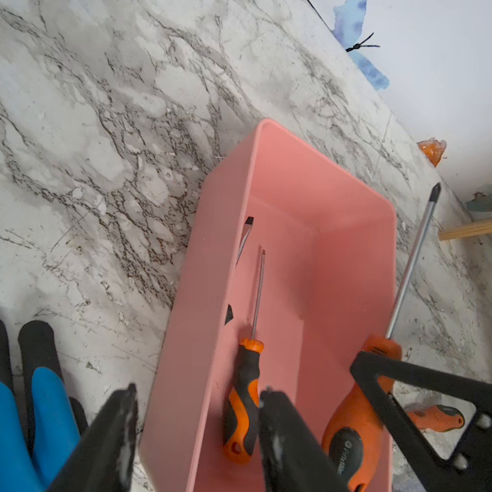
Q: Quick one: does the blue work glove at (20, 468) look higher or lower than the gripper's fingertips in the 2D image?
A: Lower.
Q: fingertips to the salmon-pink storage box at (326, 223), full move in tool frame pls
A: 126 mm right / 62 mm down / 224 mm forward.
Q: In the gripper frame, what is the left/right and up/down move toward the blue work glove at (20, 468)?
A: 86 mm left / 85 mm down.
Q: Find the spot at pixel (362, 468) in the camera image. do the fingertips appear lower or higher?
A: Higher.
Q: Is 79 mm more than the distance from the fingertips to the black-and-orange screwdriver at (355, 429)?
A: No.
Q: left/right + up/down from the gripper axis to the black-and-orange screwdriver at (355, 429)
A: 86 mm right / 89 mm down.
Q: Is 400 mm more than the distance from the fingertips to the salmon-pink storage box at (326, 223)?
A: Yes.
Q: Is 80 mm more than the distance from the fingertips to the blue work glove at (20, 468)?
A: No.
